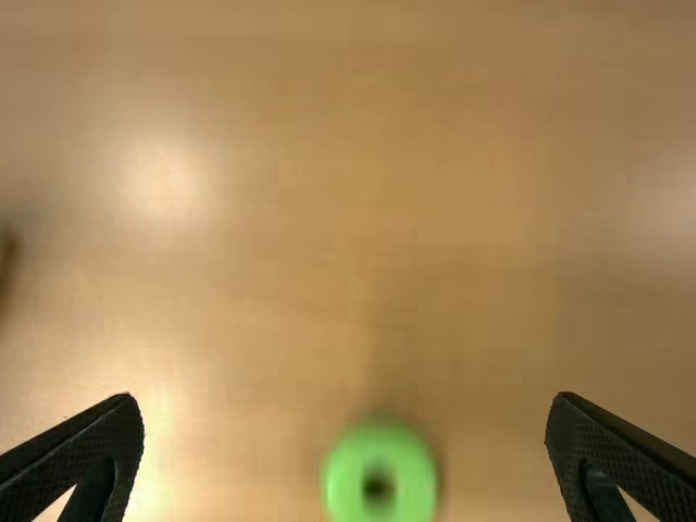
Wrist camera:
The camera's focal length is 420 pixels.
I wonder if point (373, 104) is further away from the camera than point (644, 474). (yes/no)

Yes.

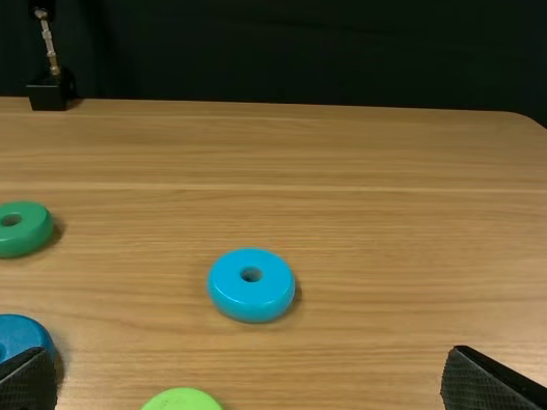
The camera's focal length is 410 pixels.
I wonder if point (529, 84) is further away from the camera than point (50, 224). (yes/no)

Yes.

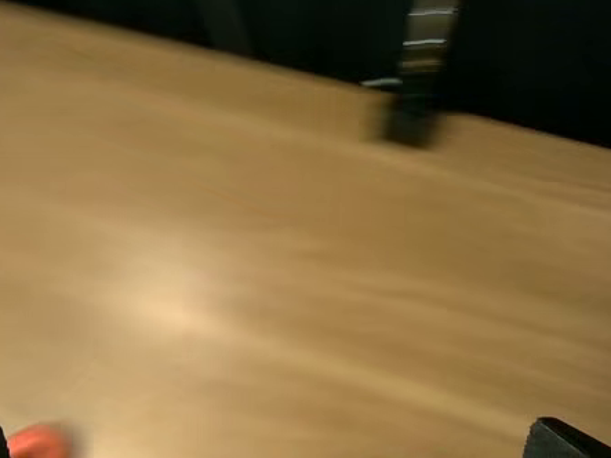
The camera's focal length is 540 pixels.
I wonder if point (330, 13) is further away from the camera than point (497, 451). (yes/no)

Yes.

